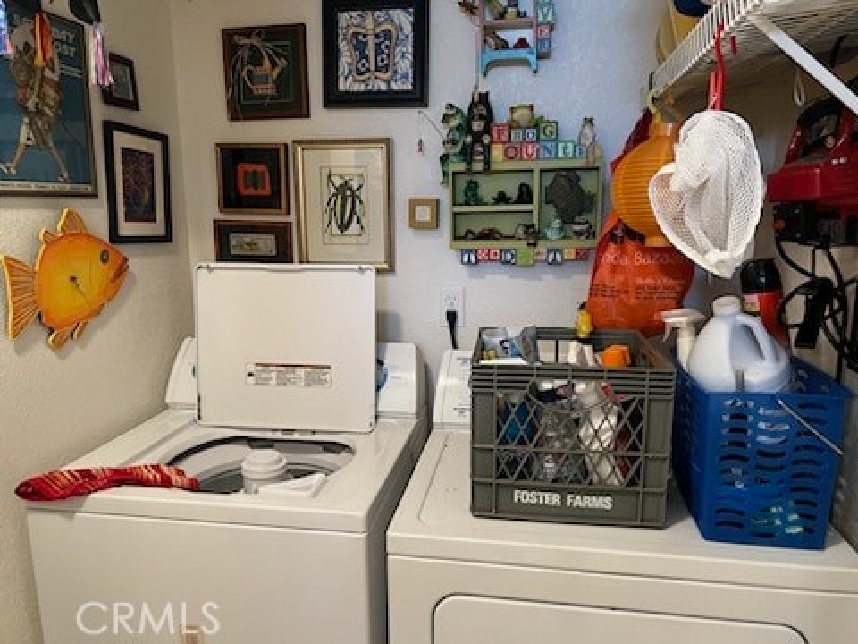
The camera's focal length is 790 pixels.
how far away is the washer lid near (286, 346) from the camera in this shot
I'd estimate 74.2 in.

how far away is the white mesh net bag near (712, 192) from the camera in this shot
I'd estimate 47.1 in.

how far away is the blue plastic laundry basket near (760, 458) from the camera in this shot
I'd estimate 52.3 in.

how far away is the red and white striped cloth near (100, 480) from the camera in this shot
I'd estimate 60.0 in.

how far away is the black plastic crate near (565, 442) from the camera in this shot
I'd estimate 55.5 in.

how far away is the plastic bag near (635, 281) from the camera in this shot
I'd estimate 67.5 in.

